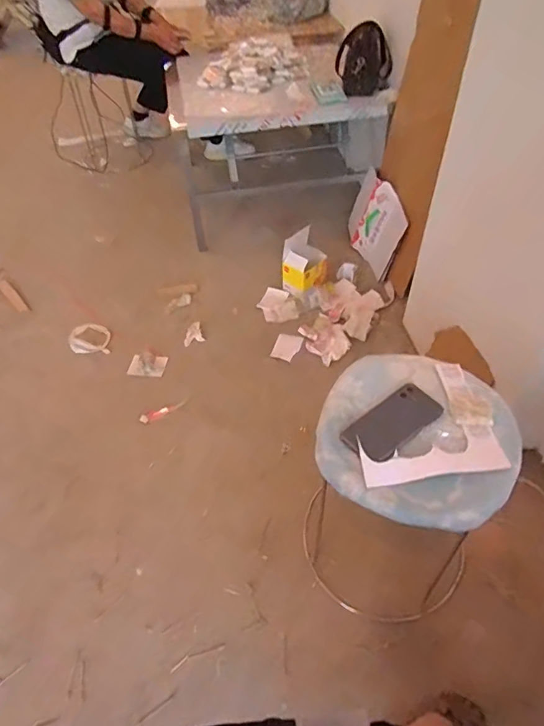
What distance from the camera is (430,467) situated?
691 mm

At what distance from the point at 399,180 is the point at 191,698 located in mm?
1451

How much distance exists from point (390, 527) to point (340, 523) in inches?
4.13

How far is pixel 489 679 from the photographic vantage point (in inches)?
35.39

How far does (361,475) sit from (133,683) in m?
0.631

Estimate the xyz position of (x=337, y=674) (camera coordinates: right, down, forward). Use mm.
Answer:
(127, 604, 932)

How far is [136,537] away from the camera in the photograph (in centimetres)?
107.6

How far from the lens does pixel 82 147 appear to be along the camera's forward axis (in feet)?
6.926

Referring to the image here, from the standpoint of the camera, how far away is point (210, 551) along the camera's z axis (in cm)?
105.4

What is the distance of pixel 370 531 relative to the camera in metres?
1.013

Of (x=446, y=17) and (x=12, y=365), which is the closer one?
(x=446, y=17)

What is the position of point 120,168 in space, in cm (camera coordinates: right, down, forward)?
(-65.2, -83.6, 206.6)

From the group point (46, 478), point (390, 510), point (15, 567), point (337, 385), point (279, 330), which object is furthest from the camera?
point (279, 330)

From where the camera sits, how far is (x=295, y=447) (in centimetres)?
119.8

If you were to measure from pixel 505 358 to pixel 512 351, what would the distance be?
27mm

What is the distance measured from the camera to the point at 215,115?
1.453 metres

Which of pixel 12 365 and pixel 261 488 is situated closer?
pixel 261 488

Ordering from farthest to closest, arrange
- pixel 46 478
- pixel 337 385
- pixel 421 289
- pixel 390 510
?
pixel 421 289 > pixel 46 478 > pixel 337 385 > pixel 390 510

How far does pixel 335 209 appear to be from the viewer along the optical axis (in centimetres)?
176.5

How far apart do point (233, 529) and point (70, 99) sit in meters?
1.868

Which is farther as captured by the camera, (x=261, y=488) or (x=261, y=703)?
(x=261, y=488)

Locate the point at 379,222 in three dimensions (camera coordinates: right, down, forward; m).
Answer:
(0.357, -0.469, 1.599)

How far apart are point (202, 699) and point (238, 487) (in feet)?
1.361
